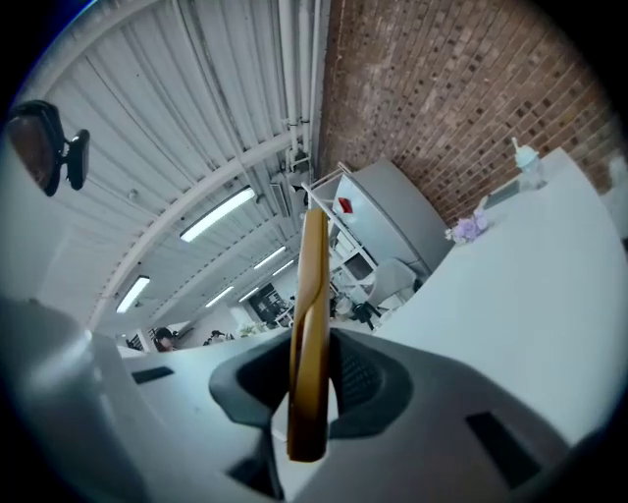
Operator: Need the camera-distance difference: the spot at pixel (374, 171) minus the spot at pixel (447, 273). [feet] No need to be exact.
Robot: 2 ft.
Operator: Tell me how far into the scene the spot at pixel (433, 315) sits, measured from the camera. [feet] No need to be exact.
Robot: 1 ft.
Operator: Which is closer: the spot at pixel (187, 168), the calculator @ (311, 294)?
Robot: The calculator @ (311, 294).
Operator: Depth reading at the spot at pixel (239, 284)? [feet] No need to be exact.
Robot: 14 ft.
